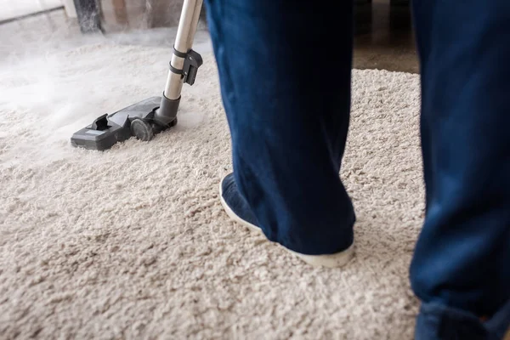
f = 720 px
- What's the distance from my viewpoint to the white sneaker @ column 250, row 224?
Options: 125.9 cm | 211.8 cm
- 125.9 cm
